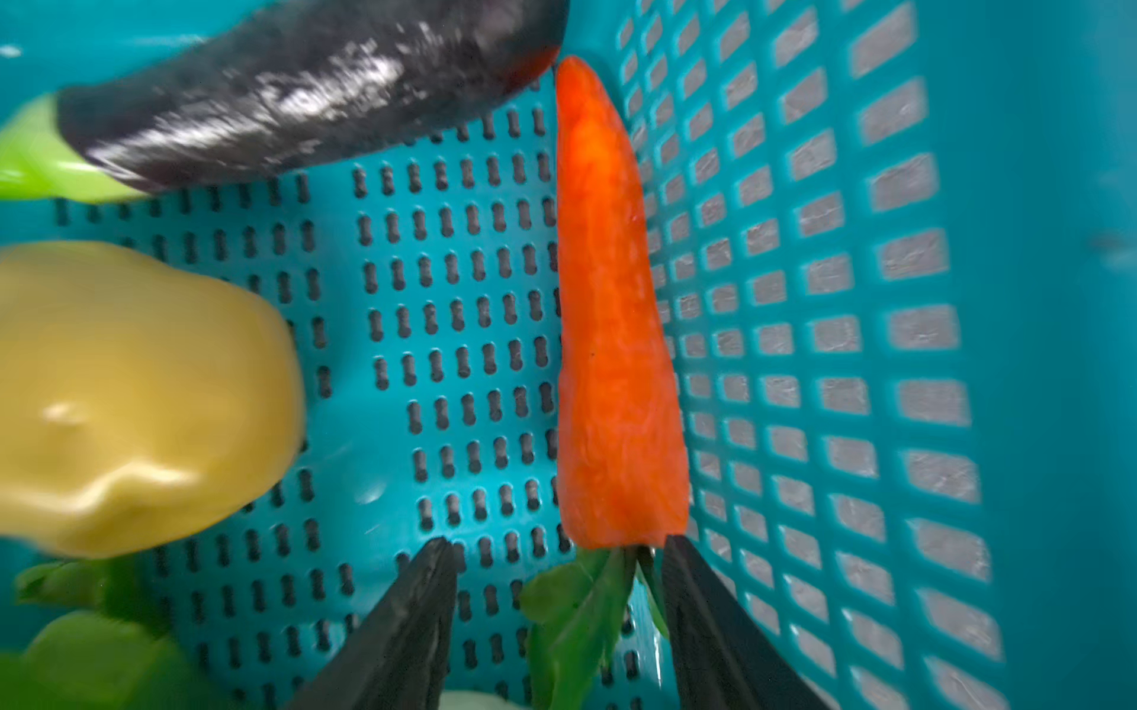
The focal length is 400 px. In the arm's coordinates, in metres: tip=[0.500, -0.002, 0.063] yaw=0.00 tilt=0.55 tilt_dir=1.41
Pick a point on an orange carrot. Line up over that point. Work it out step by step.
Orange carrot: at (614, 344)
Where the gripper would land: (541, 505)
Gap right in the image ≈ 0.018 m
Gap up in the image ≈ 0.051 m
Image right, in the arm's axes = (cos(yaw), sin(yaw)) = (cos(0.00), sin(0.00)) = (1.000, 0.000)
Image up, in the arm's axes = (-sin(yaw), cos(yaw)) = (0.000, 1.000)
Move = gap right · image right + gap up · image up = 0.018 · (1.000, 0.000) + 0.051 · (0.000, 1.000) = (0.018, 0.051) m
Target = tip + move = (0.500, -0.002) + (0.018, 0.051) = (0.518, 0.049) m
Distance to move = √(0.018² + 0.051²) = 0.054 m
Already lined up (within 0.02 m)? 0.054 ≥ 0.02, so no
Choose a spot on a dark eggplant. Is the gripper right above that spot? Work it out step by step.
Dark eggplant: at (295, 92)
Where the gripper would land: (541, 505)
Gap right in the image ≈ -0.066 m
Gap up in the image ≈ 0.110 m
Image right, in the arm's axes = (cos(yaw), sin(yaw)) = (cos(0.00), sin(0.00)) = (1.000, 0.000)
Image up, in the arm's axes = (-sin(yaw), cos(yaw)) = (0.000, 1.000)
Move = gap right · image right + gap up · image up = -0.066 · (1.000, 0.000) + 0.110 · (0.000, 1.000) = (-0.066, 0.110) m
Target = tip + move = (0.500, -0.002) + (-0.066, 0.110) = (0.434, 0.108) m
Distance to move = √((-0.066)² + 0.110²) = 0.128 m
Lined up (within 0.02 m)? 0.128 ≥ 0.02, so no
